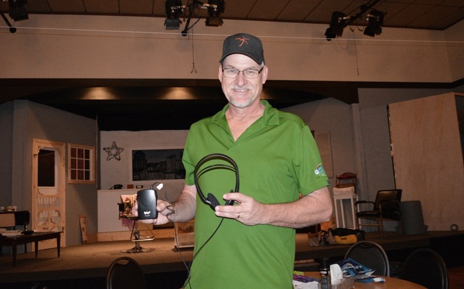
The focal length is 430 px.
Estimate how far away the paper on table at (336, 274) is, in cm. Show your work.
Endpoints: (335, 263), (337, 284)
True size ~ 11.1 cm
Size in pixels = sqrt((337 - 335)**2 + (284 - 263)**2) = 21 px
Distance = focal length * true size / size in pixels = 430 * 11.1 / 21 = 227.3 cm
